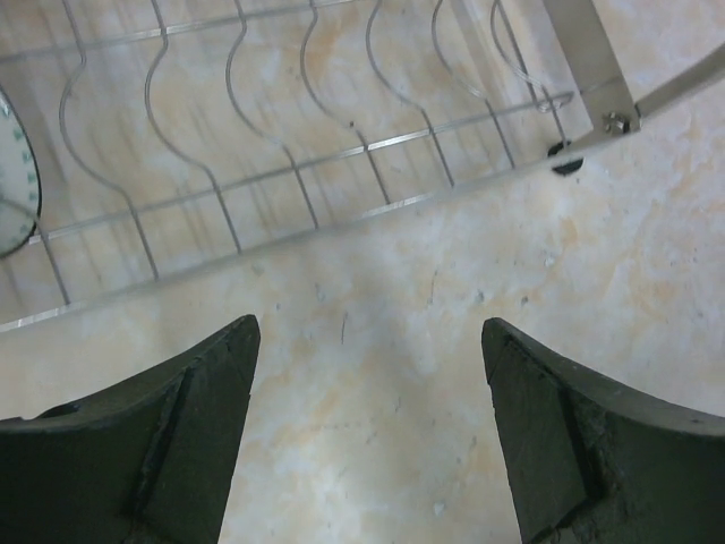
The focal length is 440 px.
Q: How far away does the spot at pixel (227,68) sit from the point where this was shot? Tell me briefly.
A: From where the picture was taken, the spot at pixel (227,68) is about 26.3 cm away.
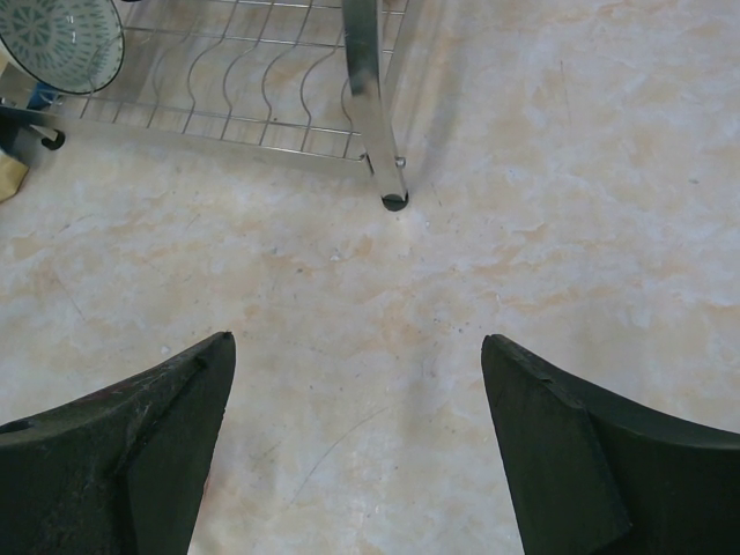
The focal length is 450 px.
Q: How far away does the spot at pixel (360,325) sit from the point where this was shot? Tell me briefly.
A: From where the picture was taken, the spot at pixel (360,325) is about 37.0 cm away.
